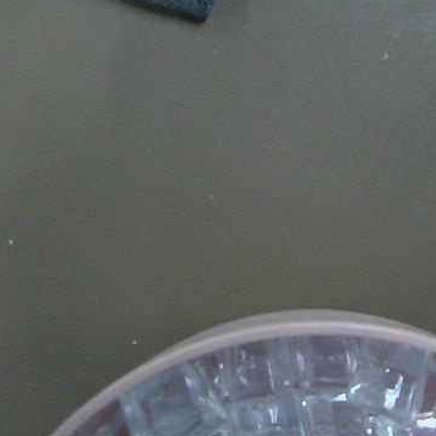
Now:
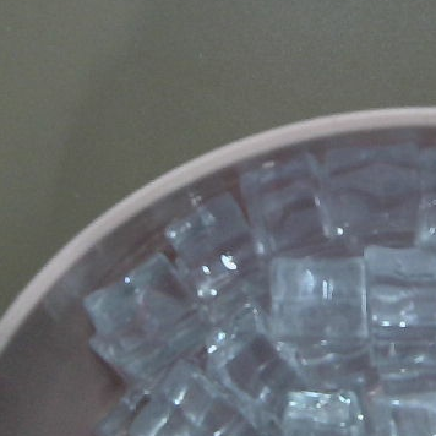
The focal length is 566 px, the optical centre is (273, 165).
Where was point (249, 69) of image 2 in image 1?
[249, 212]
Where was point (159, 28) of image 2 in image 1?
[181, 172]
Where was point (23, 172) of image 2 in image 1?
[54, 273]
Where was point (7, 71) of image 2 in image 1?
[54, 191]
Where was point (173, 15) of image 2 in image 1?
[193, 163]
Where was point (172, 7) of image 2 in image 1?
[193, 157]
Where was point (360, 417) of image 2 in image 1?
out of view
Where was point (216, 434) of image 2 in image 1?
out of view
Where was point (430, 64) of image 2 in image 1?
[394, 226]
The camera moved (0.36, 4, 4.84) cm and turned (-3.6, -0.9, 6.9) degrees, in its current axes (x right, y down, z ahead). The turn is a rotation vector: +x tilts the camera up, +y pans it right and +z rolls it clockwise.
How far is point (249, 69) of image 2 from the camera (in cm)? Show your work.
Match in image 1: (249, 212)
Lens distortion: small
Without the rotation = (249, 212) rotated by (3.6, 0.9, -6.9) degrees = (262, 178)
Parallax in y = 178 - 69 = 109 px
Pixels from centre = 178 - 165 = 13 px
Depth = (focal length · move down - pixels from centre · move ahead) / parallax = (566 · 4 - 13 · 4.84) / 109 = (2264 - 62.92) / 109 = 2201.08 / 109 = 20.2 cm
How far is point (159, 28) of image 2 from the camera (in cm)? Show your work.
Match in image 1: (181, 172)
Lens distortion: small
Without the rotation = (181, 172) rotated by (3.6, 0.9, -6.9) degrees = (189, 147)
Parallax in y = 147 - 28 = 119 px
Pixels from centre = 147 - 165 = -18 px
Depth = (focal length · move down - pixels from centre · move ahead) / parallax = (566 · 4 - (-18) · 4.84) / 119 = (2264 - (-87.12)) / 119 = 2351.12 / 119 = 19.8 cm
